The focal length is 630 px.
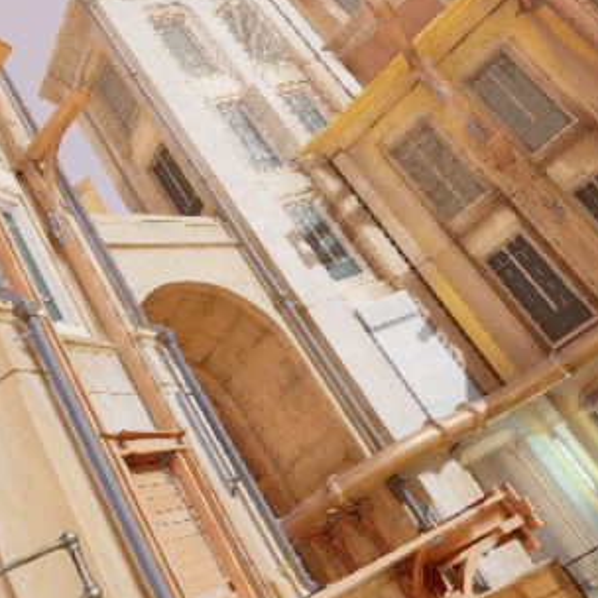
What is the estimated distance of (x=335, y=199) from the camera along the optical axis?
17.0 meters

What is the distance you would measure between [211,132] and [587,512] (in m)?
12.5

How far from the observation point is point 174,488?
7.95 m

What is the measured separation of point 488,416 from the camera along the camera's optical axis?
13.3 meters

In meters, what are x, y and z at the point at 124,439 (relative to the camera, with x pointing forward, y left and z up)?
(7.51, 2.19, -1.77)

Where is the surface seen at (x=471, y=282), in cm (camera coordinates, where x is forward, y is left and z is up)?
(1576, -394, 26)

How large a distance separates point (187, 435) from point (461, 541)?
389 centimetres

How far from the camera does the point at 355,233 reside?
16610 millimetres

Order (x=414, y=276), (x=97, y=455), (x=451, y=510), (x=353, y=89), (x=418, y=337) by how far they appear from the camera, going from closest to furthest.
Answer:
(x=97, y=455)
(x=451, y=510)
(x=418, y=337)
(x=414, y=276)
(x=353, y=89)

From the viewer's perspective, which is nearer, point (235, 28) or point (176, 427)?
point (176, 427)

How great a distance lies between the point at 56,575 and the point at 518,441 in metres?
11.0

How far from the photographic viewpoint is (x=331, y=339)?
1407 cm

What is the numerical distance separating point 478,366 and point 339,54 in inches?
435

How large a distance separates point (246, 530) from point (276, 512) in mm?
17088

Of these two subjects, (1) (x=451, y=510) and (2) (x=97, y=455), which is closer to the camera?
(2) (x=97, y=455)

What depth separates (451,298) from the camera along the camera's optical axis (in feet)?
51.5

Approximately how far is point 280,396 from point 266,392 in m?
0.44

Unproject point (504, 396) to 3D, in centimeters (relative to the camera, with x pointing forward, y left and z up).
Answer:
(1351, -416, -211)

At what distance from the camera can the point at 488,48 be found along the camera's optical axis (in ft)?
55.2

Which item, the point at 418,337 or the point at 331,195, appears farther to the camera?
the point at 331,195

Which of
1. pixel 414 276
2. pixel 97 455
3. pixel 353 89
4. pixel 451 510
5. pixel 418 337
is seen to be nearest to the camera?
pixel 97 455

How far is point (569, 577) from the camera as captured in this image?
10331mm

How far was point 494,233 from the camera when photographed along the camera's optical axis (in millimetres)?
15918
